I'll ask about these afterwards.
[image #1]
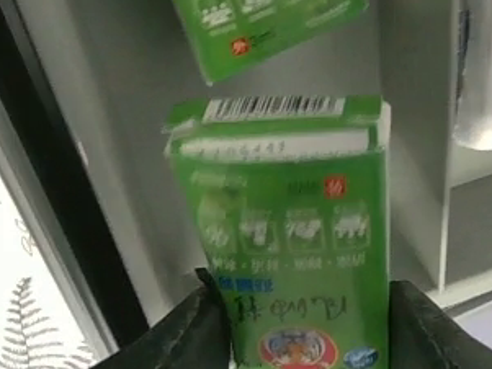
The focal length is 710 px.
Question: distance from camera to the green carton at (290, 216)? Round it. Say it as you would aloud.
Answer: Twelve centimetres

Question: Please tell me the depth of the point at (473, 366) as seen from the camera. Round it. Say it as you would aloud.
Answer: Nine centimetres

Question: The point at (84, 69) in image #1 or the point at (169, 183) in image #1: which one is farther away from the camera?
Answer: The point at (169, 183) in image #1

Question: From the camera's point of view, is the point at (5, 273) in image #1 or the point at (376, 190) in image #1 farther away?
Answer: The point at (5, 273) in image #1

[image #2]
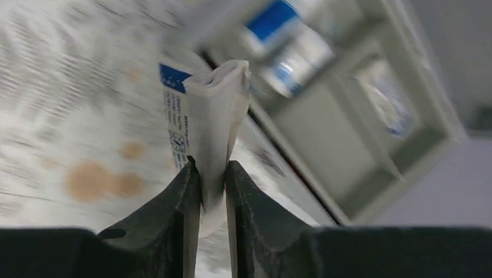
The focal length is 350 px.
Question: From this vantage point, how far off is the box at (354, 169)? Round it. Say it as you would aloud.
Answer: Thirty-eight centimetres

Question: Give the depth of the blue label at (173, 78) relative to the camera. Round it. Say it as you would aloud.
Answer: Twelve centimetres

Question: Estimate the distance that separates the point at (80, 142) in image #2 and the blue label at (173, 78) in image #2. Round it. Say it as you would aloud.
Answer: Twenty-seven centimetres

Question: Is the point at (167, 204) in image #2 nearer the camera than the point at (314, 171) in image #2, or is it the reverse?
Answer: The point at (167, 204) in image #2

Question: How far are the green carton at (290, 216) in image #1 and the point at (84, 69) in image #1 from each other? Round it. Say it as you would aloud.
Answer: Four centimetres

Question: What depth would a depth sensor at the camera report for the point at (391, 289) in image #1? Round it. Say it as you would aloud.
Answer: Thirteen centimetres

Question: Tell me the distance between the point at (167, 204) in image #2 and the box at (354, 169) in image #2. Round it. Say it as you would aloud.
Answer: Thirty-two centimetres

